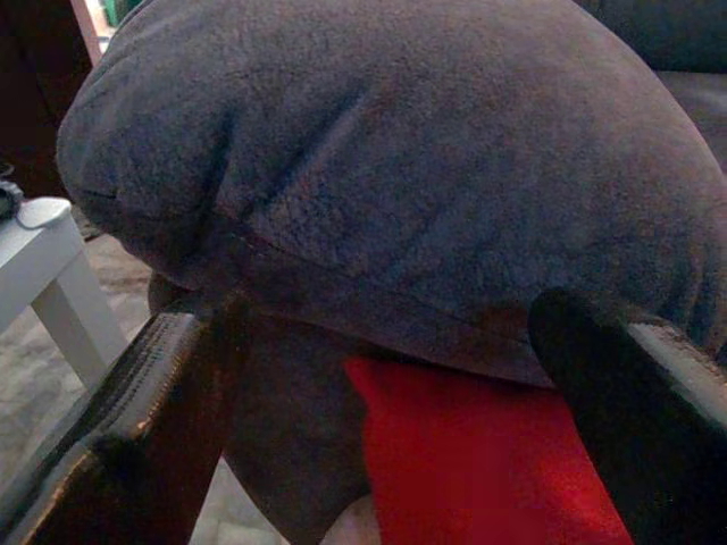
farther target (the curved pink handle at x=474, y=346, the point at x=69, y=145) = Can't see any curved pink handle
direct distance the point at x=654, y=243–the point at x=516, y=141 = 4.9 cm
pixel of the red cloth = x=477, y=455
